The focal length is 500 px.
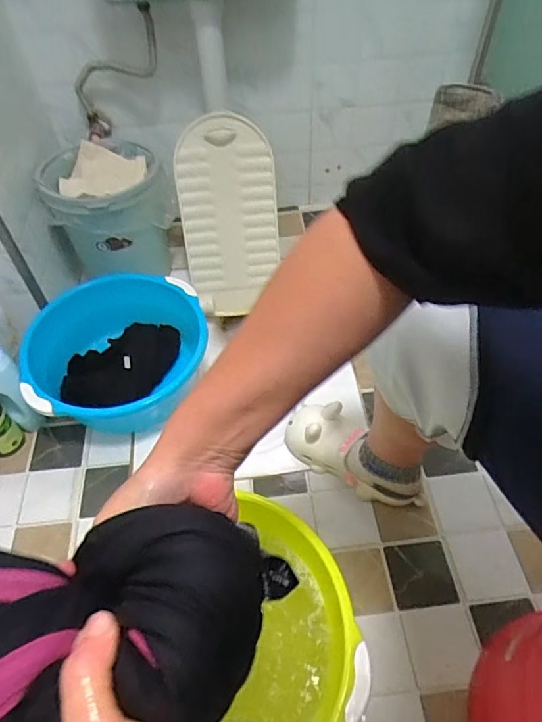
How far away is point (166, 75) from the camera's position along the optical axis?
43.62 inches

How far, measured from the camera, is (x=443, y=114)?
103.1cm

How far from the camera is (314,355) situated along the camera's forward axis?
31.5cm

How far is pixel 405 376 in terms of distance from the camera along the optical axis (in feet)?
1.621

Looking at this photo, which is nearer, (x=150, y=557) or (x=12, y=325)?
(x=150, y=557)

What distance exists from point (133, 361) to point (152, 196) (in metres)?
0.347

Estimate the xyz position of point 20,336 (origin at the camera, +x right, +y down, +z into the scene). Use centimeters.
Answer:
(-51.0, -5.0, 100.7)

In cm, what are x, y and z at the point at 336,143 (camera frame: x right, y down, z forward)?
(17.3, -57.6, 130.9)

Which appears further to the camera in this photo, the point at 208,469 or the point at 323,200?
the point at 323,200

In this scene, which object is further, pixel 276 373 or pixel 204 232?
pixel 204 232

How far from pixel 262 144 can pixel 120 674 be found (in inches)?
40.49

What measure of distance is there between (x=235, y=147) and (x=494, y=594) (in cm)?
95.5

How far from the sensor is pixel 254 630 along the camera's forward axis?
24.3 centimetres

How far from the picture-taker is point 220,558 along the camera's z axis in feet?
0.818

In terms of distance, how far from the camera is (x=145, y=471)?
0.317m

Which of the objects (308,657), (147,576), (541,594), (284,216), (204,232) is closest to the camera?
(147,576)

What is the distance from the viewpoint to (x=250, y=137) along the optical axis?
1.045 meters

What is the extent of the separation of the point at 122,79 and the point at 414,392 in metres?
1.021

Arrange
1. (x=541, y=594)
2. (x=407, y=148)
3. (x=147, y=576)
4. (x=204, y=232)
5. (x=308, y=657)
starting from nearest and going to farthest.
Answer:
(x=147, y=576) → (x=407, y=148) → (x=308, y=657) → (x=541, y=594) → (x=204, y=232)

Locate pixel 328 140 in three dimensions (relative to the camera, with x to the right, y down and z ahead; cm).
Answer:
(15.1, -57.9, 130.1)

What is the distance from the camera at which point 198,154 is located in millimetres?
1061

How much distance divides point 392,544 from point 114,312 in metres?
0.705

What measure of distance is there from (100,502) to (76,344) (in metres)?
0.362
